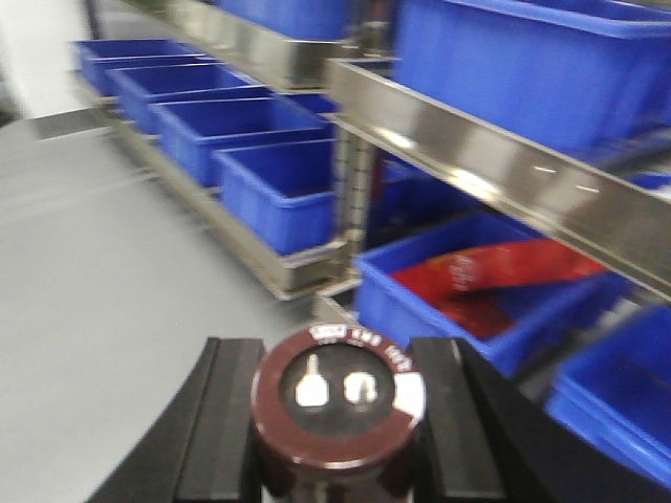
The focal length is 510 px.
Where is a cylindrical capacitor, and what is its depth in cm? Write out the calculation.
Location: (339, 392)
Opposite edges: (253, 413), (423, 413)
Span in pixels = 423 - 253 = 170 px
Physical span ≈ 3.2 cm
Distance = focal length · physical span / span in pixels = 510 · 3.2 / 170 = 9.6 cm
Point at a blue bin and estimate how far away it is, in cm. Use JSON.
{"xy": [625, 427], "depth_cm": 76.8}
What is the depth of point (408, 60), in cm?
83.1
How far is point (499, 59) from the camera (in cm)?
69.6
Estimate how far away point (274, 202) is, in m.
1.254
